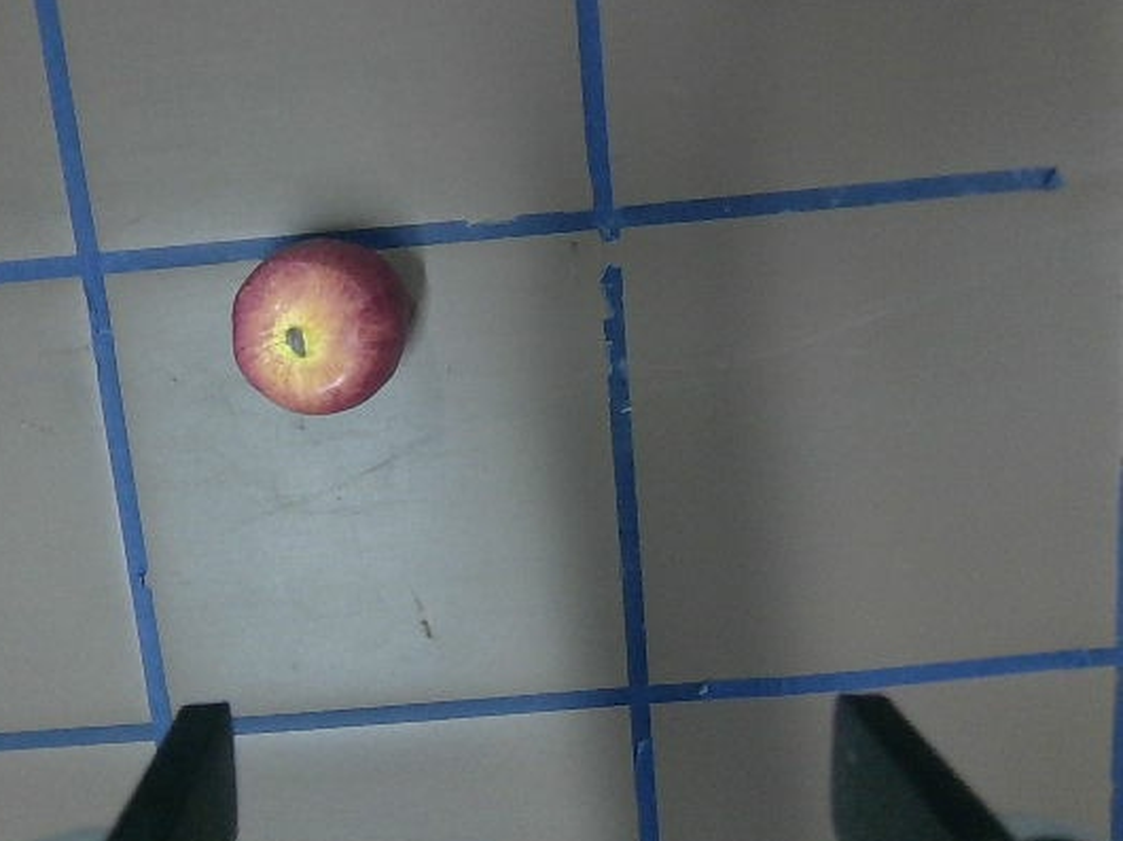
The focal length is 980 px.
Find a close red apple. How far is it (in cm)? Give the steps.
Position in the image: (325, 310)
Edge pixels: (257, 388), (384, 261)
Apparent size = sqrt((384 - 257)^2 + (388 - 261)^2) = 180 px
Actual size: about 7.6 cm
Distance from the camera = focal length * actual size / apparent size = 980 * 7.6 / 180 = 41.4 cm
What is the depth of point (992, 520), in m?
0.47
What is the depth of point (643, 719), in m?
0.49
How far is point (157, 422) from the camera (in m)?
0.47
